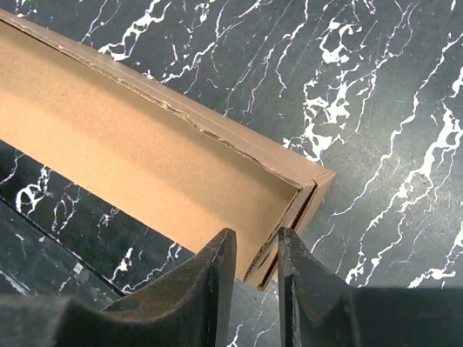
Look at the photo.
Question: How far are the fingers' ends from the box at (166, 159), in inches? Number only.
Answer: 2.5

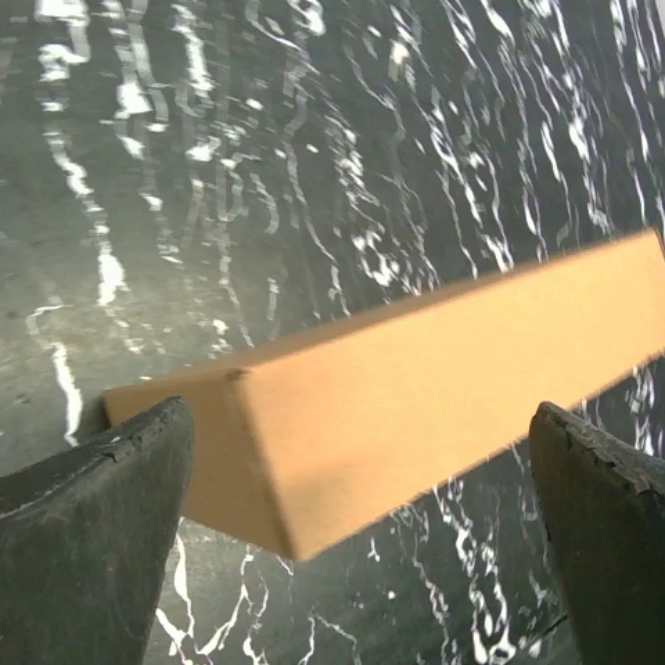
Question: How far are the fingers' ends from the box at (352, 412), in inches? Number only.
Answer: 1.9

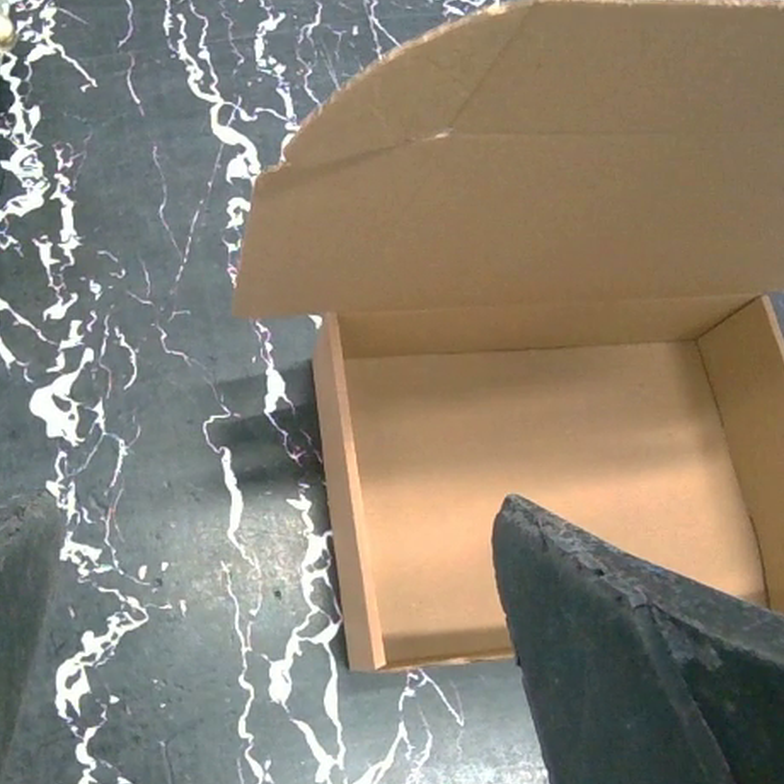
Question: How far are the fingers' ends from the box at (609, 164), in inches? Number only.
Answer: 6.4

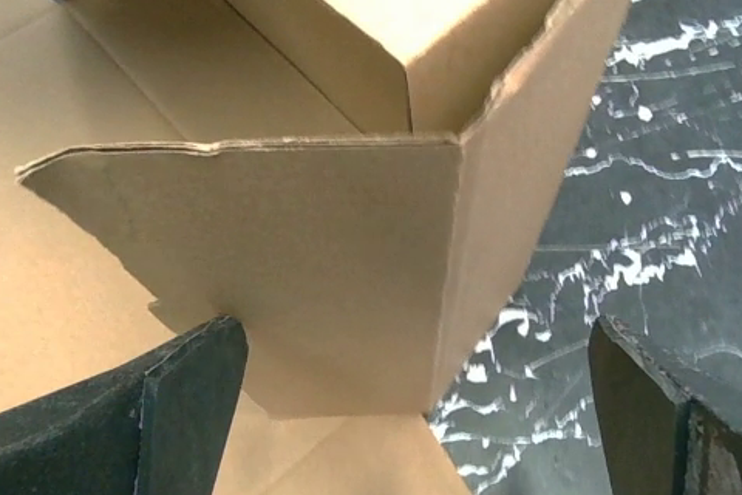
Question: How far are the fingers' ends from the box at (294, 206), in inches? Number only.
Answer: 2.1

